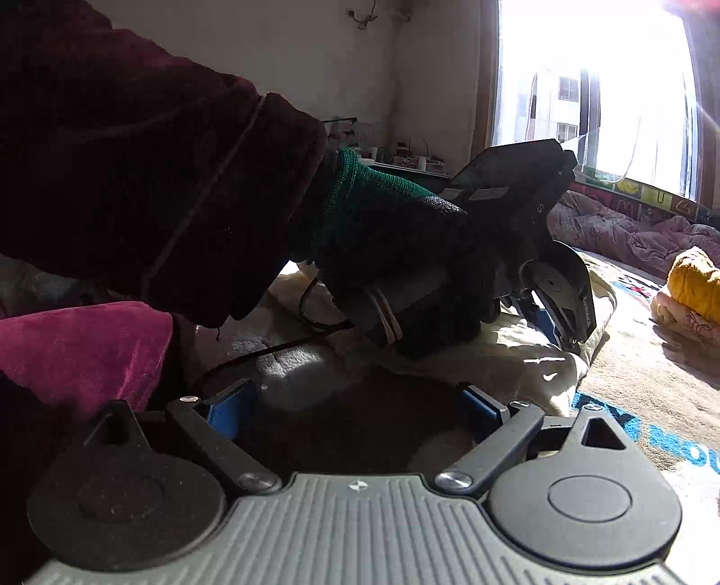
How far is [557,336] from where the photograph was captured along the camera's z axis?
0.231 m

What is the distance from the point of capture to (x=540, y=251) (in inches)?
7.36

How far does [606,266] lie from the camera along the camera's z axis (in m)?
0.879

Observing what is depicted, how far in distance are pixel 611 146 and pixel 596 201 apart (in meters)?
0.366

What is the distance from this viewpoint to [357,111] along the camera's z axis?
2015 millimetres

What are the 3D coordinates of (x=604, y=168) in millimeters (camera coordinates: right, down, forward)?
(1333, -724, 1324)

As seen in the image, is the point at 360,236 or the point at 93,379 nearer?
the point at 360,236

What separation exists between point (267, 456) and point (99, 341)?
206mm

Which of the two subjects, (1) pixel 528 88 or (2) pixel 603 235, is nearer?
(2) pixel 603 235

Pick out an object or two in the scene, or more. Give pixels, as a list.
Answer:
- cream garment (517, 360)

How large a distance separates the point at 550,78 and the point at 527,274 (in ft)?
6.948

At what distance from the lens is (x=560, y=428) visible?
3.06 inches

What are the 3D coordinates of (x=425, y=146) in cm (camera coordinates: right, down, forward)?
(48.9, -109.6, 211.4)

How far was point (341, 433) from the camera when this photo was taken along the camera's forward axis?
7.10 inches

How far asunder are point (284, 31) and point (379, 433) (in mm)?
2207

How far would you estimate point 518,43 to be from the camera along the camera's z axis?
1.489m

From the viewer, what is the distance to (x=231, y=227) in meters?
0.148

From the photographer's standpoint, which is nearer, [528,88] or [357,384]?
[357,384]
